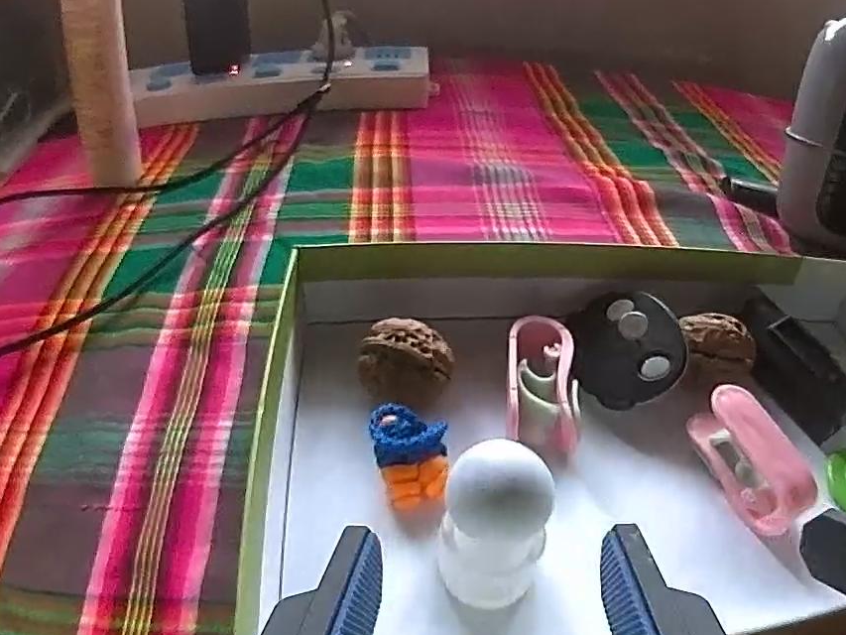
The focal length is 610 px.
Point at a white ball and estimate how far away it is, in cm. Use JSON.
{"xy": [498, 483], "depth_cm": 14.0}
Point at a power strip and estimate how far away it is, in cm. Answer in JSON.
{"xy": [377, 75], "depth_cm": 36.6}
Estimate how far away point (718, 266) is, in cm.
22.8
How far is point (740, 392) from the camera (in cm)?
18.4
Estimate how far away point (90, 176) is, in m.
0.29
